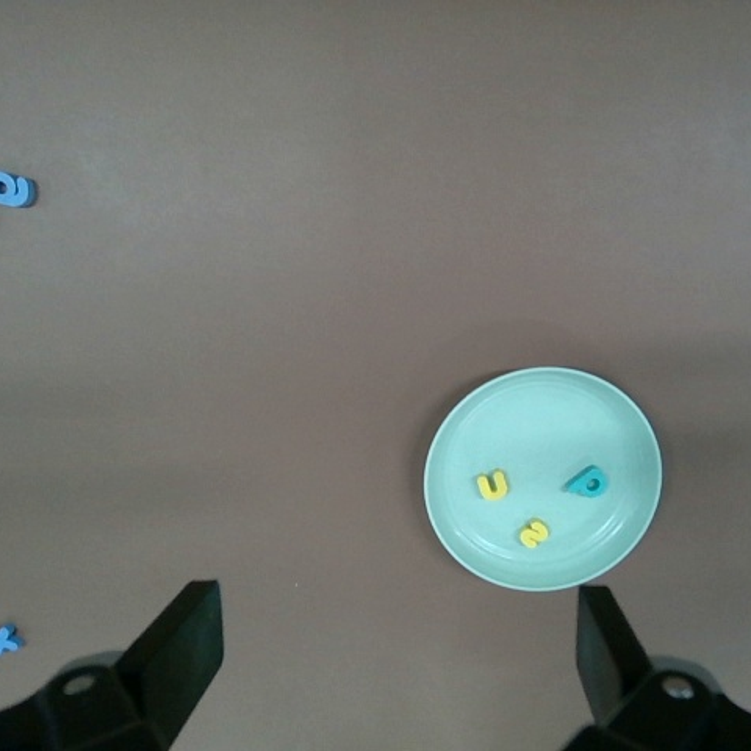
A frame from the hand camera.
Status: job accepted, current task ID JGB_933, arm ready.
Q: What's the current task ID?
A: JGB_933
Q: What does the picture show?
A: A robot gripper's two black fingers are over a brownish-grey surface with a pale turquoise plate holding two yellow letters and a blue one, and two more blue pieces at the left edge.
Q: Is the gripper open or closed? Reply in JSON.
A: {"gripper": "open"}
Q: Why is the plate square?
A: It isn't; the plate is round.
Q: Fingertips: closer than 500 millimeters to the green plate seen at [543, 423]?
A: yes
